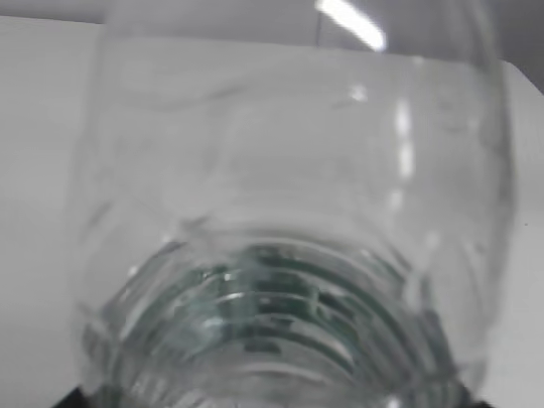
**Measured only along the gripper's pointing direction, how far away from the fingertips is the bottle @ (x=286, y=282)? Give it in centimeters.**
7.7 cm.

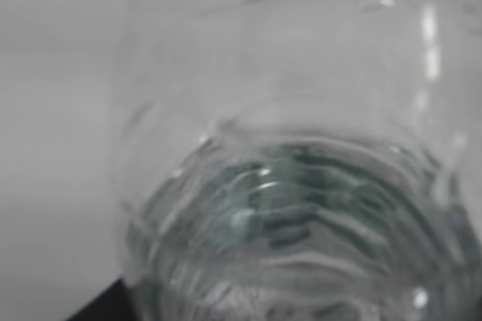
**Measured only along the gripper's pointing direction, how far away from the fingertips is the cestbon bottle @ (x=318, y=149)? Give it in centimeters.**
11.2 cm.

